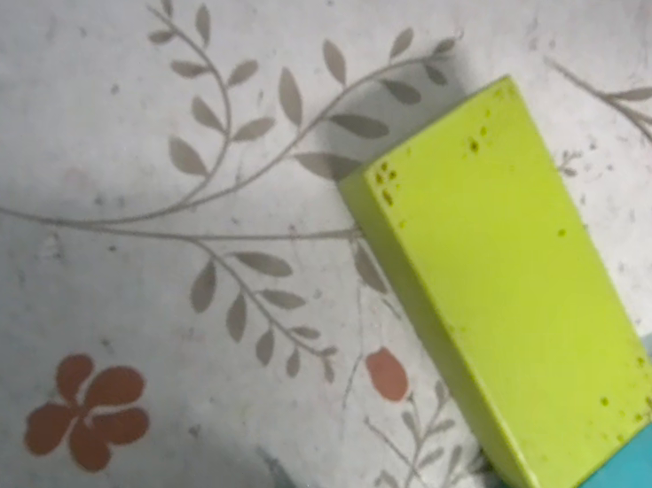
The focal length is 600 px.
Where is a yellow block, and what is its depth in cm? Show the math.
Pixel: (466, 213)
Edge pixels: (424, 131), (605, 461)
Size in pixels = sqrt((605 - 424)^2 + (461 - 131)^2) = 376 px
Actual size: about 5.9 cm
Distance from the camera = focal length * actual size / size in pixels = 600 * 5.9 / 376 = 9.4 cm
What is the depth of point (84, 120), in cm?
8.9
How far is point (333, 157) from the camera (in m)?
0.100
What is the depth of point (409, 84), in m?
0.104
